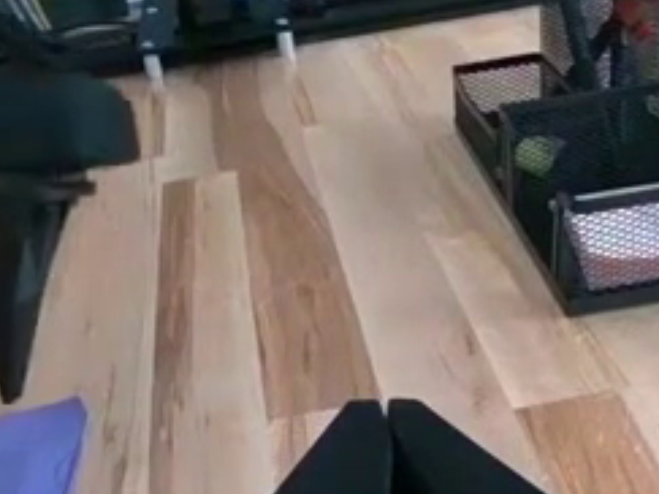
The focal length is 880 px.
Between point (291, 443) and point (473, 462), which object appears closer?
point (473, 462)

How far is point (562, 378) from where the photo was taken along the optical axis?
1.072 ft

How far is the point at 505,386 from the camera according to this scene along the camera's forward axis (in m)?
0.325

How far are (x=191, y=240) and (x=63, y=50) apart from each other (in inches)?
12.70

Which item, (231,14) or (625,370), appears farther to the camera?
(231,14)

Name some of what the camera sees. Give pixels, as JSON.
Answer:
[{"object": "black mesh organizer", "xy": [635, 164]}]

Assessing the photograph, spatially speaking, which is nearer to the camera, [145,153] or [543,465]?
[543,465]

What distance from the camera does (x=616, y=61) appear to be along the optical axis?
42.4 centimetres

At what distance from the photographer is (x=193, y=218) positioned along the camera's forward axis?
1.529ft

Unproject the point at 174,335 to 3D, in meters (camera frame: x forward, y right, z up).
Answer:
(0.377, -0.067, -0.038)

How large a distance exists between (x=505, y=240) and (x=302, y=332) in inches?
4.37

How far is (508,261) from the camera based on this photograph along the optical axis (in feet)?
1.303

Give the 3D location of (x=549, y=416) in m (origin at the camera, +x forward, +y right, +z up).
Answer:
(0.309, 0.078, -0.060)

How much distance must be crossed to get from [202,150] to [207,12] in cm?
20.0

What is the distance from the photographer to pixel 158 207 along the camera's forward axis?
48.3cm

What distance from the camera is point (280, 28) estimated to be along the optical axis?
26.72 inches

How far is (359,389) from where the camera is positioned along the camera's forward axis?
33.2 centimetres

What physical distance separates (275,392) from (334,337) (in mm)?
40
